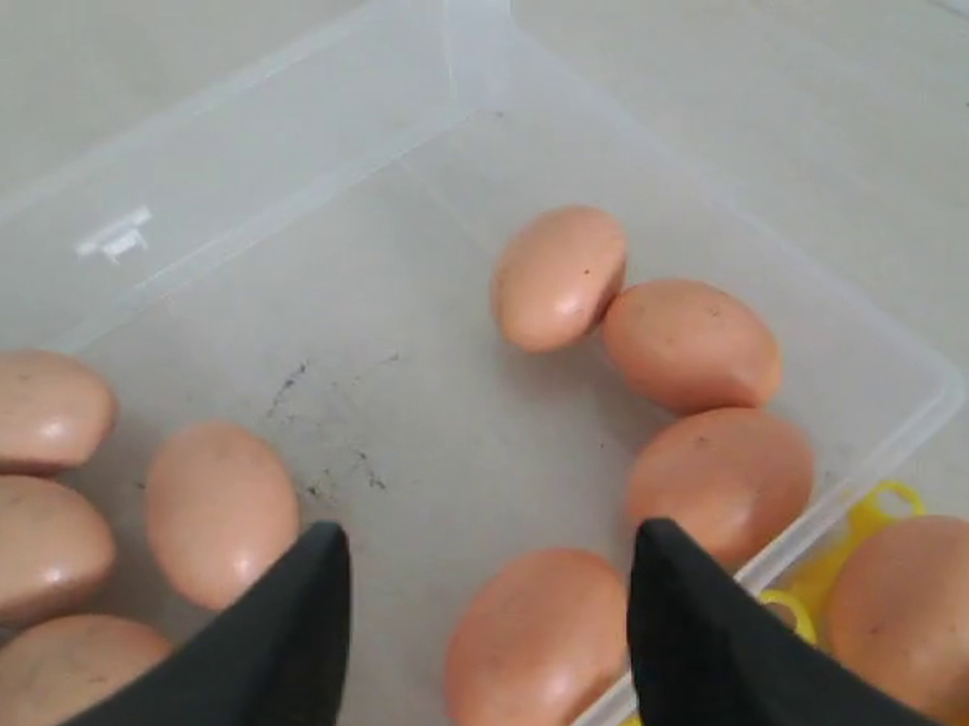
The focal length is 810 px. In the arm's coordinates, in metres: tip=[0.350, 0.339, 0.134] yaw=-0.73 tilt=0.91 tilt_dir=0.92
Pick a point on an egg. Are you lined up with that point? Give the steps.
Egg: pixel (536, 649)
Spot straight below the gripper: (518, 691)
Offset right in the picture ≈ 0.005 m
Offset up in the picture ≈ 0.010 m
Picture right, in the arm's axes = (cos(yaw), sin(yaw)) = (cos(-0.73), sin(-0.73)) = (0.745, -0.667)
Picture up, in the arm's axes = (-sin(yaw), cos(yaw)) = (0.667, 0.745)
Move = offset right · picture right + offset up · picture up = 0.005 · (0.745, -0.667) + 0.010 · (0.667, 0.745) = (0.010, 0.004) m
New position = tip + move = (0.350, 0.339) + (0.010, 0.004) = (0.360, 0.343) m
Length of the move = √(0.010² + 0.004²) = 0.011 m
Lined up (within 0.02 m)? 0.011 < 0.02, so yes
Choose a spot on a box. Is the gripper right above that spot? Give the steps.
Box: pixel (269, 259)
Spot straight below the gripper: (518, 691)
Offset right in the picture ≈ -0.101 m
Offset up in the picture ≈ 0.170 m
Picture right, in the arm's axes = (cos(yaw), sin(yaw)) = (cos(-0.73), sin(-0.73)) = (0.745, -0.667)
Picture up, in the arm's axes = (-sin(yaw), cos(yaw)) = (0.667, 0.745)
Move = offset right · picture right + offset up · picture up = -0.101 · (0.745, -0.667) + 0.170 · (0.667, 0.745) = (0.038, 0.194) m
New position = tip + move = (0.350, 0.339) + (0.038, 0.194) = (0.388, 0.533) m
Length of the move = √(0.038² + 0.194²) = 0.198 m
Lined up (within 0.02 m)? 0.198 ≥ 0.02, so no
